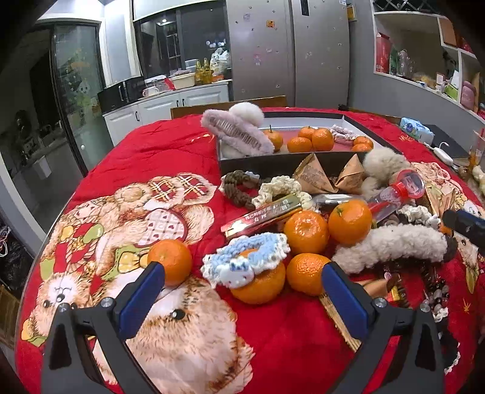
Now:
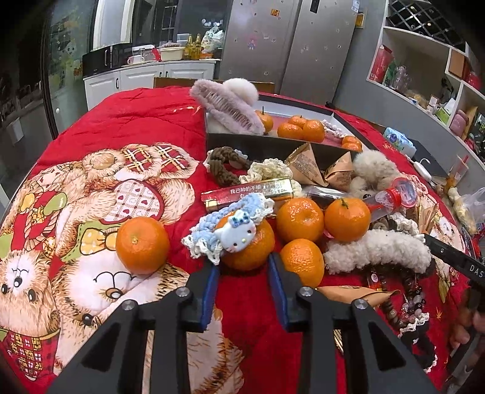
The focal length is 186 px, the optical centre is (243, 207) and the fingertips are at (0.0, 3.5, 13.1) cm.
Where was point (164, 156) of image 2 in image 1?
[186, 185]
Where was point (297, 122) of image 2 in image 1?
[306, 134]
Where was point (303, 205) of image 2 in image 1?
[303, 218]
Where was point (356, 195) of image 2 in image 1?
[367, 196]
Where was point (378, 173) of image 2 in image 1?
[387, 169]
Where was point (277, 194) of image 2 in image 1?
[286, 210]
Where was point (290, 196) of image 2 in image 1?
[299, 208]
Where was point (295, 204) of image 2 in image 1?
[297, 218]
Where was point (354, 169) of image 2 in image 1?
[363, 170]
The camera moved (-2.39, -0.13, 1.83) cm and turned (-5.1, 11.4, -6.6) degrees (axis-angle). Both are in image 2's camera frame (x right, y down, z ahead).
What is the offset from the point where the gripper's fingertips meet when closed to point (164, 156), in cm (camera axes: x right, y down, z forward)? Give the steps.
In image 1: (186, 185)
Lens distortion: too large to triangulate
Depth ≈ 19.7 cm
Right of the camera ≈ -9.1 cm
Down from the camera ≈ -6.0 cm
From the fingertips = (right, down, depth) - fingertips = (-9.1, -6.0, 19.7) - (0.0, 3.5, 13.1) = (-9.1, -9.5, 6.6) cm
Between the fingers? no
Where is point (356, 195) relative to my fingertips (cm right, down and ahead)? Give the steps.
In image 1: (367, 196)
Lens distortion: too large to triangulate
Depth ≈ 19.6 cm
Right of the camera ≈ 13.9 cm
Down from the camera ≈ -1.5 cm
From the fingertips = (right, down, depth) - fingertips = (13.9, -1.5, 19.6) - (0.0, 3.5, 13.1) = (13.9, -5.0, 6.5) cm
Between the fingers? no
